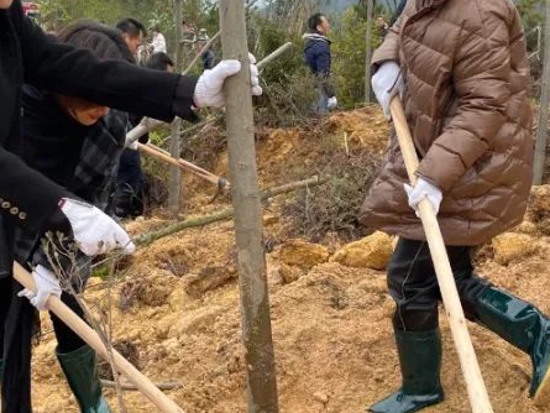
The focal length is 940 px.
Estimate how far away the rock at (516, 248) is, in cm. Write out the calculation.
Edge pixels: (491, 255), (536, 238)
Actual span ≈ 22.7 cm
Span in pixels = √((536 - 491)² + (255 - 238)²) = 48 px
Distance = focal length × actual span / span in pixels = 940 × 22.7 / 48 = 444.5 cm
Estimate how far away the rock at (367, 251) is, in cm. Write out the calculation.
Edge pixels: (333, 253), (389, 261)
Actual span ≈ 27.2 cm
Span in pixels = √((389 - 333)² + (261 - 253)²) = 57 px
Distance = focal length × actual span / span in pixels = 940 × 27.2 / 57 = 448.6 cm
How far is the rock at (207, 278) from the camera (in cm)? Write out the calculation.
Edge pixels: (184, 290), (236, 266)
Actual span ≈ 31.1 cm
Span in pixels = √((236 - 184)² + (290 - 266)²) = 57 px
Distance = focal length × actual span / span in pixels = 940 × 31.1 / 57 = 512.9 cm
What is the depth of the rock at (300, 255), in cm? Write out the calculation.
Edge pixels: (277, 248), (328, 260)
Actual span ≈ 27.5 cm
Span in pixels = √((328 - 277)² + (260 - 248)²) = 52 px
Distance = focal length × actual span / span in pixels = 940 × 27.5 / 52 = 497.1 cm
